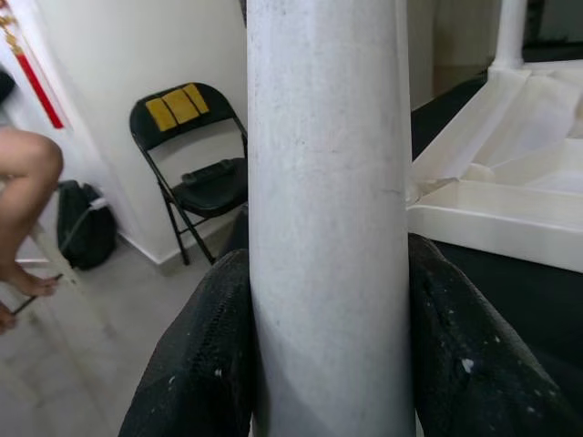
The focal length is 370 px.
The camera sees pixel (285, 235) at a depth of 7 cm.
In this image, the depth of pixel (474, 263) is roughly 30 cm.
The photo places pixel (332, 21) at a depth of 6 cm.
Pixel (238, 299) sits 7 cm from the camera.
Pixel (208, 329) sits 6 cm from the camera.
